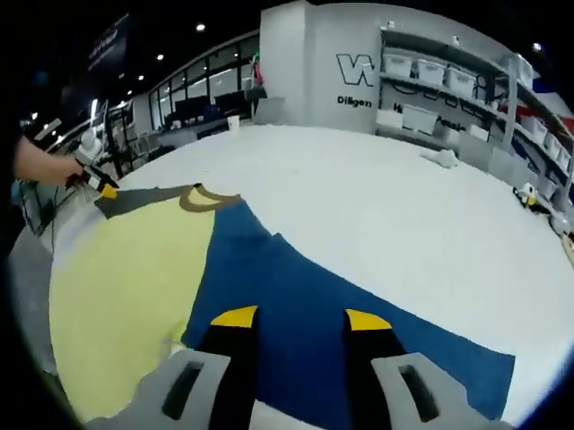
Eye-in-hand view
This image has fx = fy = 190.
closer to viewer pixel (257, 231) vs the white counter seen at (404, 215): Pixel (257, 231)
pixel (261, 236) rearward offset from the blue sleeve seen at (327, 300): 60 millimeters
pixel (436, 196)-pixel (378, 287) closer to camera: Pixel (378, 287)
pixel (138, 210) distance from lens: 288 millimeters
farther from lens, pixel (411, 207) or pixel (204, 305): Pixel (411, 207)
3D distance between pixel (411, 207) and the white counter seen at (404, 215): 37 millimeters
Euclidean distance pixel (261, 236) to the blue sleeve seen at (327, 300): 105 millimeters
